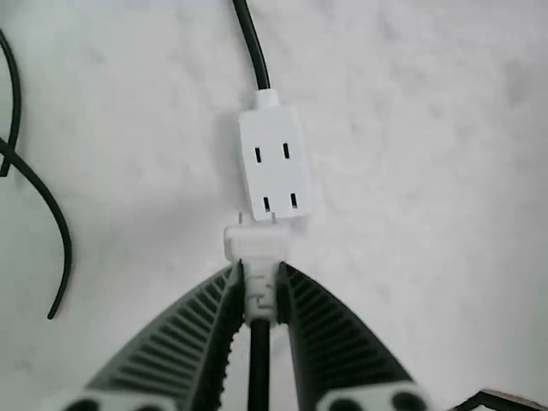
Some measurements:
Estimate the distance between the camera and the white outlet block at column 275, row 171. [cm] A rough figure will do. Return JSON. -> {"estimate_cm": 17}
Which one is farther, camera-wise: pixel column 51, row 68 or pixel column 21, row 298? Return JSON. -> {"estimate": "pixel column 21, row 298"}
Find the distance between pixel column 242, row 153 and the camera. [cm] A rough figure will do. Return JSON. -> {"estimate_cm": 17}
